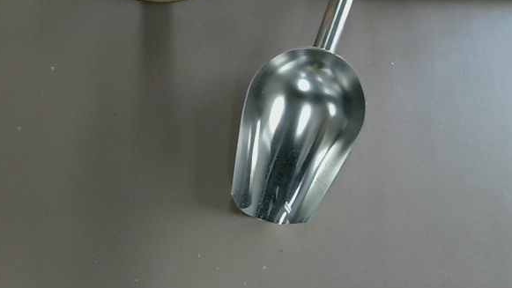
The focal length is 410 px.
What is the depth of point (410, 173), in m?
0.370
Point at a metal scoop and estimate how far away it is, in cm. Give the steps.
Position in the image: (300, 138)
Edge pixels: (261, 67), (363, 92)
Size in pixels = sqrt((363 - 261)^2 + (92 - 67)^2) = 105 px
True size ≈ 8.4 cm
Distance from the camera = focal length * true size / size in pixels = 410 * 8.4 / 105 = 32.8 cm
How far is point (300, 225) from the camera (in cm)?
35.5
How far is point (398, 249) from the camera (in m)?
0.363
